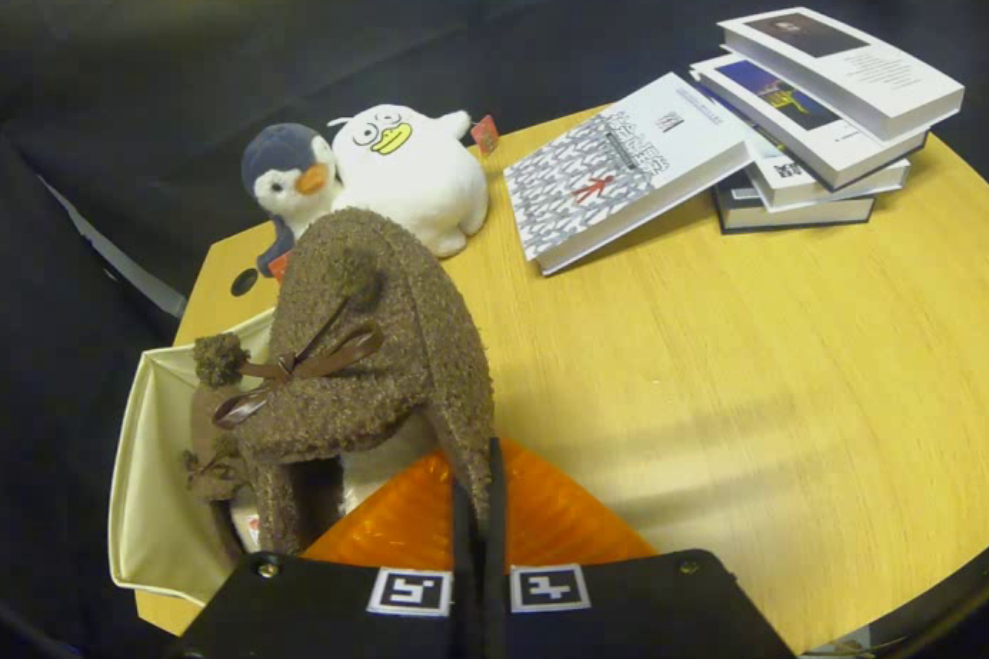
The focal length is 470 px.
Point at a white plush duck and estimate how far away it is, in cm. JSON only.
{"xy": [410, 173], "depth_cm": 46.8}
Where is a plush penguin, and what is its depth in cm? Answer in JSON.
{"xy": [289, 176], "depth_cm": 43.1}
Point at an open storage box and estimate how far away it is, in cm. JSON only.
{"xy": [160, 488], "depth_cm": 28.4}
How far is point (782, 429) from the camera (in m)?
0.29
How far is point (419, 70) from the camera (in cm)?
67.6
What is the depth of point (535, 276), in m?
0.47
